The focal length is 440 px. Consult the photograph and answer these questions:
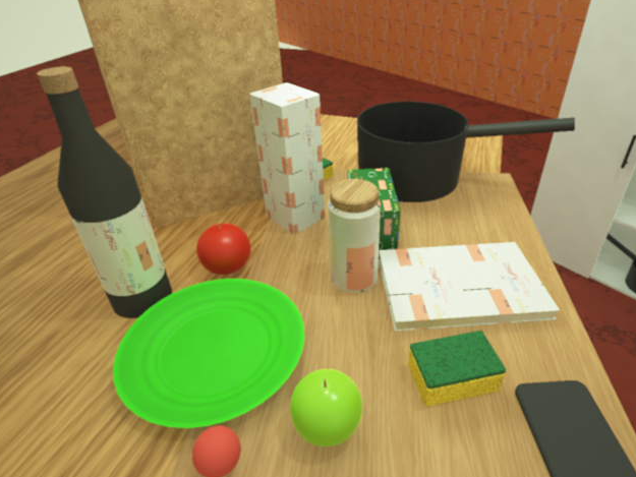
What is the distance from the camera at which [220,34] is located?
0.62 m

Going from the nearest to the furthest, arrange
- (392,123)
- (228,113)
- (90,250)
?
(90,250)
(228,113)
(392,123)

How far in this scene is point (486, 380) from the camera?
0.44 meters

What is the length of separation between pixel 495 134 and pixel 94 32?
615 mm

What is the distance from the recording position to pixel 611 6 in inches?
52.01

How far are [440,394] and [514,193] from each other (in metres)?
0.47

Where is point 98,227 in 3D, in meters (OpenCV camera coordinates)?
(-0.240, -0.013, 0.496)

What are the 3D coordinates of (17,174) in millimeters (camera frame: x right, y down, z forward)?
(-607, -131, 925)

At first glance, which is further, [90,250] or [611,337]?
[611,337]

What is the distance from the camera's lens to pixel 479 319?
1.747 ft

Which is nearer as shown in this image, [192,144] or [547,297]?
[547,297]

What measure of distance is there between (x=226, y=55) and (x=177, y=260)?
313 mm

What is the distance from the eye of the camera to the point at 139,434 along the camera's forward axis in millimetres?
453

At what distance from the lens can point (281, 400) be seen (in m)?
0.47

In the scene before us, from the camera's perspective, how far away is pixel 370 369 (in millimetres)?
494

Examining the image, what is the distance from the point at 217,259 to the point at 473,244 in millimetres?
382

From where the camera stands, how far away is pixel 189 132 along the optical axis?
26.83 inches
